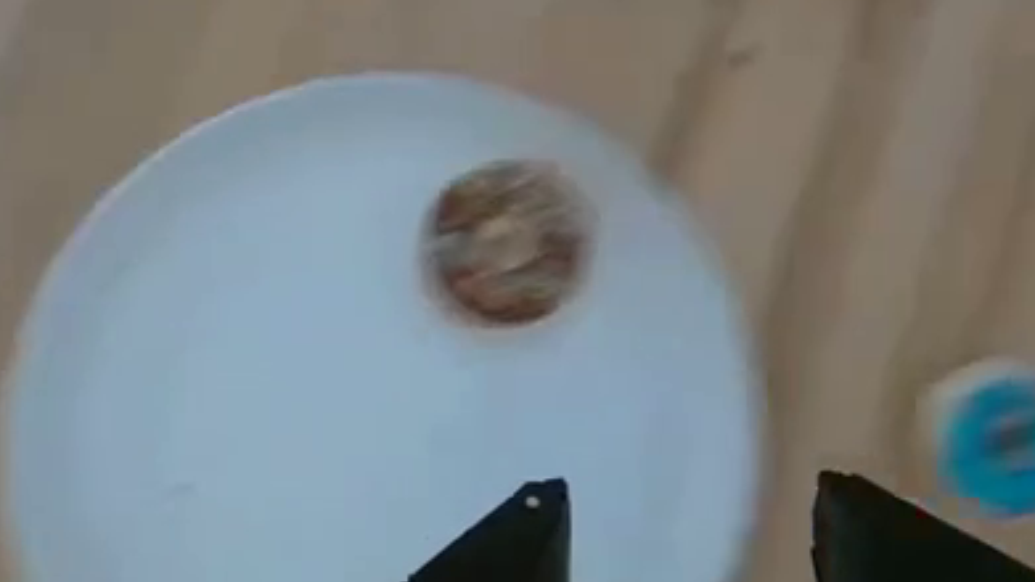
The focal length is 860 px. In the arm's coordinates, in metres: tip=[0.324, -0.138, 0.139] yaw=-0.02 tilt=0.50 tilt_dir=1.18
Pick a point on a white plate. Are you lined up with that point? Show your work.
White plate: at (266, 427)
Where the gripper would land: (545, 467)
Error right in the picture ≈ -0.079 m
Error up in the picture ≈ 0.011 m
Picture right, in the arm's axes = (cos(yaw), sin(yaw)) = (cos(-0.02), sin(-0.02)) = (1.000, -0.020)
Picture up, in the arm's axes = (-sin(yaw), cos(yaw)) = (0.020, 1.000)
Move = error right × picture right + error up × picture up = -0.079 × (1.000, -0.020) + 0.011 × (0.020, 1.000) = (-0.079, 0.013) m
Goal = tip + move = (0.324, -0.138) + (-0.079, 0.013) = (0.245, -0.125) m
Distance to move = √((-0.079)² + 0.013²) = 0.080 m
Lined up (within 0.02 m)? 0.080 ≥ 0.02, so no
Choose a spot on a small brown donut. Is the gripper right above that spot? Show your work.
Small brown donut: at (506, 244)
Where the gripper would land: (545, 467)
Error right in the picture ≈ -0.013 m
Error up in the picture ≈ 0.064 m
Picture right, in the arm's axes = (cos(yaw), sin(yaw)) = (cos(-0.02), sin(-0.02)) = (1.000, -0.020)
Picture up, in the arm's axes = (-sin(yaw), cos(yaw)) = (0.020, 1.000)
Move = error right × picture right + error up × picture up = -0.013 × (1.000, -0.020) + 0.064 × (0.020, 1.000) = (-0.012, 0.064) m
Goal = tip + move = (0.324, -0.138) + (-0.012, 0.064) = (0.312, -0.074) m
Distance to move = √((-0.012)² + 0.064²) = 0.065 m
Lined up (within 0.02 m)? 0.065 ≥ 0.02, so no
